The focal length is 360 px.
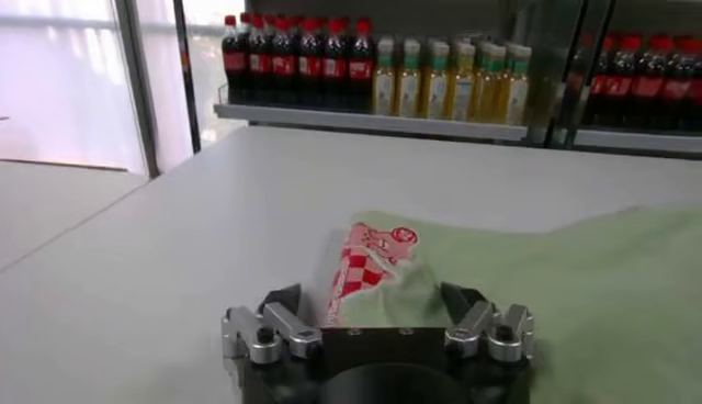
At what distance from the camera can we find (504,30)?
1227mm

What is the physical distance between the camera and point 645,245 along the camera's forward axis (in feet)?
0.985

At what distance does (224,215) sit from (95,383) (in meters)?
0.169

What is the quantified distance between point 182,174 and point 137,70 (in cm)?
174.5

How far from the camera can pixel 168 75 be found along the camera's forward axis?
5.899 ft

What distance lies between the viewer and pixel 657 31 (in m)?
1.170

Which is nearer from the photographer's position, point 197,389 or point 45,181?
point 197,389

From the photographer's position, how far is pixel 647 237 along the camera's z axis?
311 mm

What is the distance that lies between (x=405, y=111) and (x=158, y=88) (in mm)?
1438

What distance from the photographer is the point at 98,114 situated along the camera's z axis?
1908mm

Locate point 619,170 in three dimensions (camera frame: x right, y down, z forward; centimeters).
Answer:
(36.1, -5.0, 48.3)

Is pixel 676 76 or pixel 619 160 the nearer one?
pixel 619 160

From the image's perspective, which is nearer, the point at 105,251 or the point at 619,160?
the point at 105,251

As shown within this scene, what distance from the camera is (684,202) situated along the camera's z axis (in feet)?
1.318

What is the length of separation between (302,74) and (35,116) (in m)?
1.835

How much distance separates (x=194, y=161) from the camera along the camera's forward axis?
0.433m

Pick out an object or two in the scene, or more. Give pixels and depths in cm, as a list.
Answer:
- shirt [570,285]: 25.3 cm

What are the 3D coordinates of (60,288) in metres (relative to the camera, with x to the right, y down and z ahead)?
(-0.187, 0.052, 0.230)
